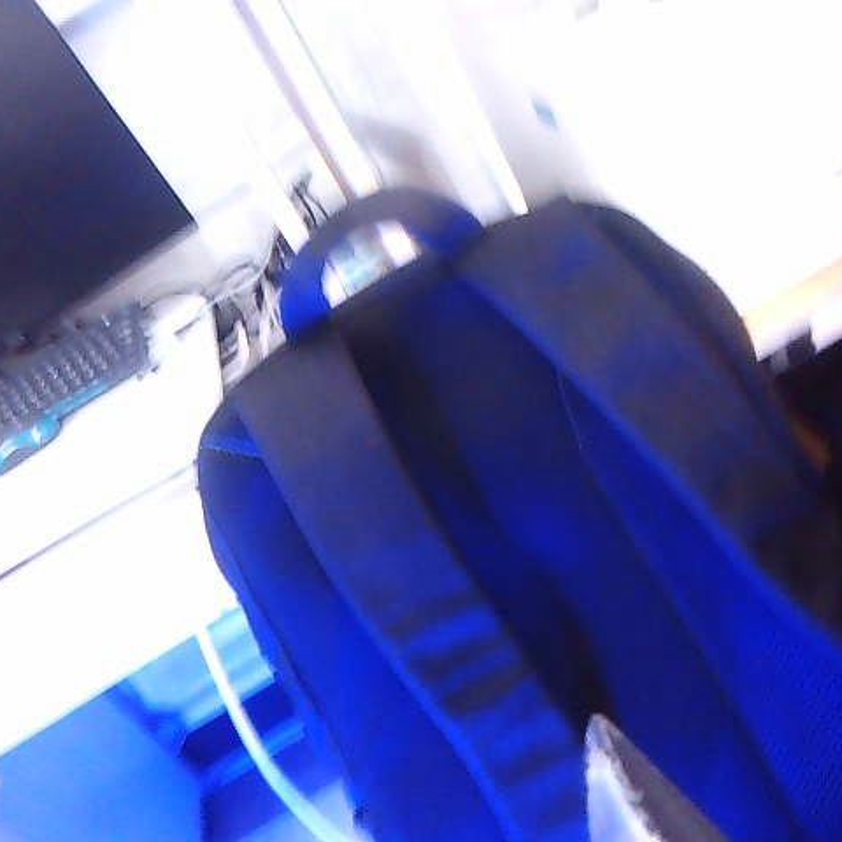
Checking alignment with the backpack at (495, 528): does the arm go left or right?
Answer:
The backpack at (495, 528)? right.
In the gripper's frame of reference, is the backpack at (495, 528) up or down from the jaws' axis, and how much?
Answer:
Move 181 mm down.
